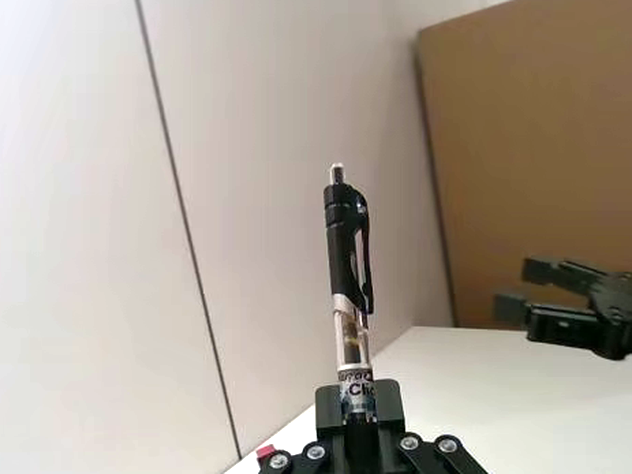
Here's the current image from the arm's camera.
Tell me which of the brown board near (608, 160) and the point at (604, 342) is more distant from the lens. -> brown board near (608, 160)
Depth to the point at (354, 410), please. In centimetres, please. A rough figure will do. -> 16
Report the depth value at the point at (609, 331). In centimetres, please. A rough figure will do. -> 29
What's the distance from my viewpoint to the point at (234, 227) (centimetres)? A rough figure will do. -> 62
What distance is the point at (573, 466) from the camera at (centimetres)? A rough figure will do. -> 51
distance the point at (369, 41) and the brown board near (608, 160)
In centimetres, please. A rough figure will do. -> 41
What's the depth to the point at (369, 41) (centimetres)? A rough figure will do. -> 86
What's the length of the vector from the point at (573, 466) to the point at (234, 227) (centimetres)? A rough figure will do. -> 42
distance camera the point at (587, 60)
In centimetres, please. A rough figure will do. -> 77
